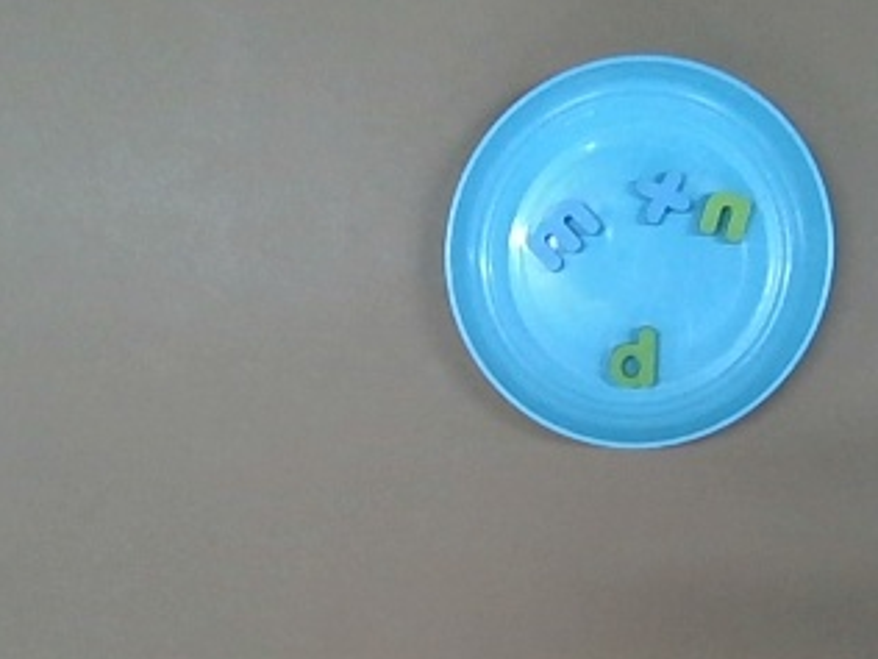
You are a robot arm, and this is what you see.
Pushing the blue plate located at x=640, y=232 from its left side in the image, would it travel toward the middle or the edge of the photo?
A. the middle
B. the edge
B.
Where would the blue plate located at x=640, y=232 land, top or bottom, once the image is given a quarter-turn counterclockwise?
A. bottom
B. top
B.
